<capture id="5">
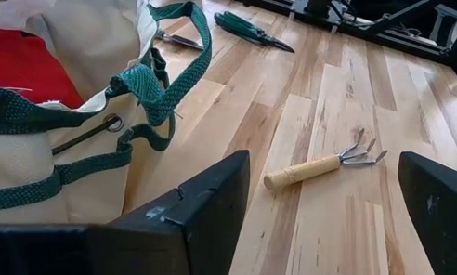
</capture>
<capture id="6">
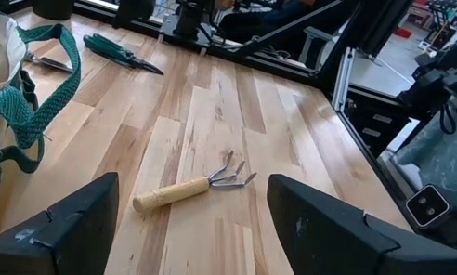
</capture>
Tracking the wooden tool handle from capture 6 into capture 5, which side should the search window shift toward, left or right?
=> Right
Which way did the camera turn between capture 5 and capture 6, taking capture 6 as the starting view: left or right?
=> Left
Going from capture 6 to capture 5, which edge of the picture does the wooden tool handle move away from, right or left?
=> Left
